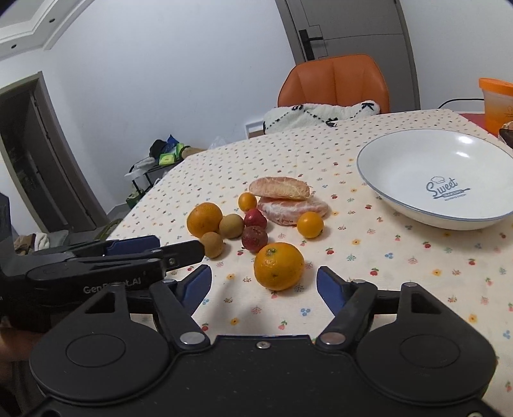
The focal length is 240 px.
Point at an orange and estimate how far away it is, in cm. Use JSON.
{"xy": [278, 265], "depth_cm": 17.3}
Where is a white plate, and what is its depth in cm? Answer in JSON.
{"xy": [444, 178], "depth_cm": 22.5}
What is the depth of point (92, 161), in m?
2.188
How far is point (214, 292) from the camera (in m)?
0.205
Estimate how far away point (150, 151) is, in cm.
190.5
